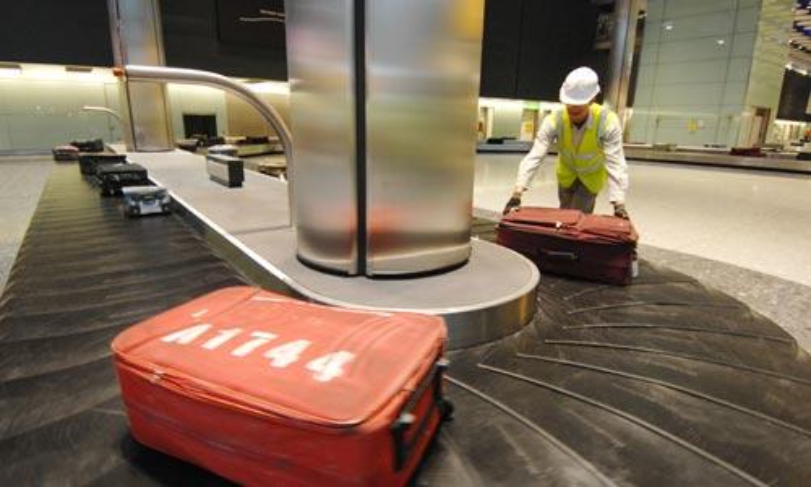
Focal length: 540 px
[INFO] longest side of the red suitcase seen at (x=573, y=242) (m): 0.71
